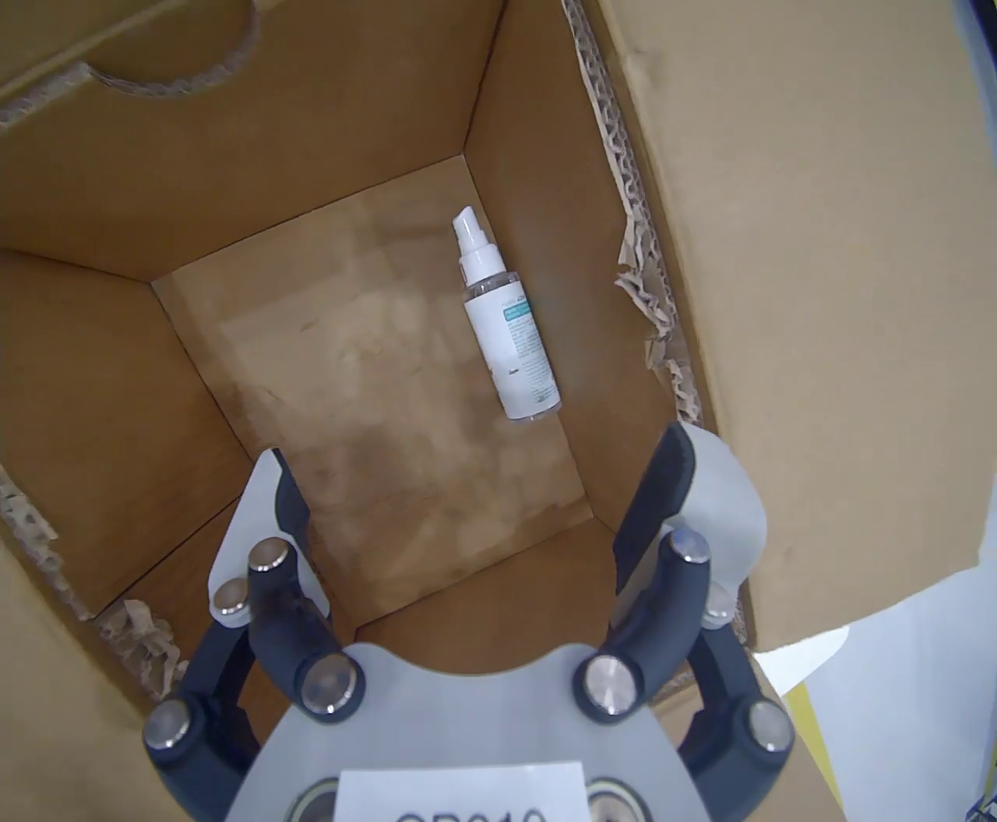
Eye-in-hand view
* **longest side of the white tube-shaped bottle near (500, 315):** 6 in
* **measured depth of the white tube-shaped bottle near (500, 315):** 9 in
